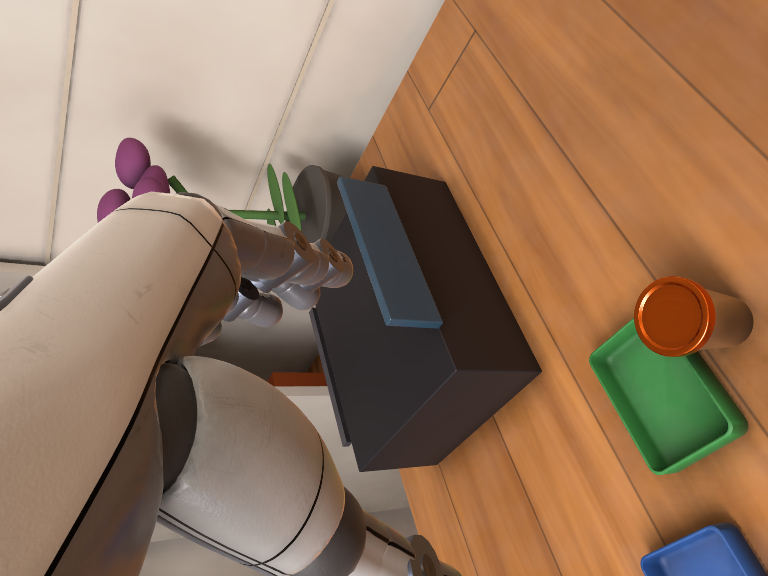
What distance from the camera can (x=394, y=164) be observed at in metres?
1.01

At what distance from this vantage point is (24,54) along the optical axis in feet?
2.90

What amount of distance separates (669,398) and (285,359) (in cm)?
127.3

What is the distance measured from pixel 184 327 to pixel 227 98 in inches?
40.25

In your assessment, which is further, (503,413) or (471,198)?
(471,198)

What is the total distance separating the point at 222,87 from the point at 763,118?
32.61 inches

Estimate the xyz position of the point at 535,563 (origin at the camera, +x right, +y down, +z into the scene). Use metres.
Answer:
(0.175, 0.318, 0.667)

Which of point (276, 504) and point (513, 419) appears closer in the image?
point (276, 504)

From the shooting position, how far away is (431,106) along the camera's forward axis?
92.9 cm

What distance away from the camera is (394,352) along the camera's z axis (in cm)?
72.1

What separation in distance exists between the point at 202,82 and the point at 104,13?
177 millimetres

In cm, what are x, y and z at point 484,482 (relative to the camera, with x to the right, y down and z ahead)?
(13.1, 25.3, 75.1)

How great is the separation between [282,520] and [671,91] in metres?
0.60

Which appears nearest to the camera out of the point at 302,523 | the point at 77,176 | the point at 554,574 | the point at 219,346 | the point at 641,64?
the point at 302,523

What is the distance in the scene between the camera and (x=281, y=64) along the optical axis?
1.01 meters

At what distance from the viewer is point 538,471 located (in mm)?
674

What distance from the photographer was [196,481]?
0.09 metres

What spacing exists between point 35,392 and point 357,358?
2.403 feet

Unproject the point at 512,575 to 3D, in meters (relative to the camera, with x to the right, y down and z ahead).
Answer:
(0.155, 0.346, 0.696)

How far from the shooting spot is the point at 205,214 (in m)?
0.13

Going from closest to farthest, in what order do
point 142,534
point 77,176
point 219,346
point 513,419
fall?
point 142,534
point 513,419
point 77,176
point 219,346

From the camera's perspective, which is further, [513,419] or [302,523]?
[513,419]

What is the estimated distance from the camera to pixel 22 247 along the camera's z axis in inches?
45.80
